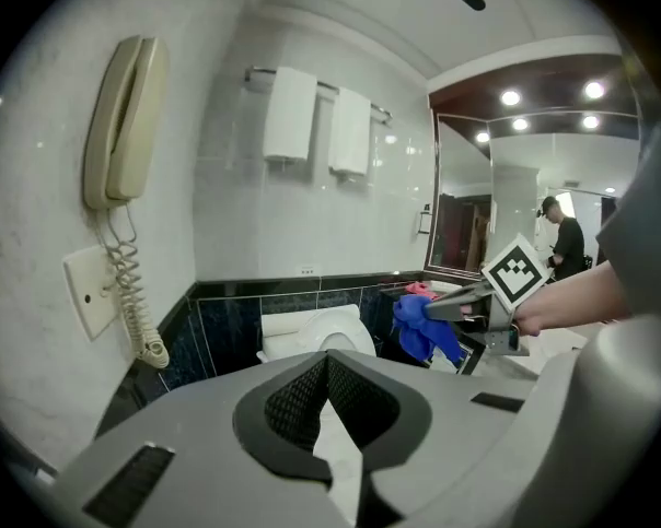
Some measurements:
Give the range difference of the spot at pixel (x=453, y=242) relative to the spot at pixel (x=288, y=239).
Behind the spot at pixel (x=288, y=239), at a greater camera distance, sits the spot at pixel (x=453, y=242), by 0.325 m.
Is the spot at pixel (x=242, y=162) at a shallower depth than the cloth seen at (x=420, y=329)? True or false?
False
i need the depth for the spot at pixel (x=351, y=301)
The scene depth at the spot at pixel (x=351, y=301) is 0.772 m.
Is the spot at pixel (x=239, y=159) nearer than 0.9 m to the camera or not? True or false?
True
For this image, determine the depth of the spot at pixel (x=190, y=202).
The spot at pixel (x=190, y=202) sits 0.399 m from the camera.
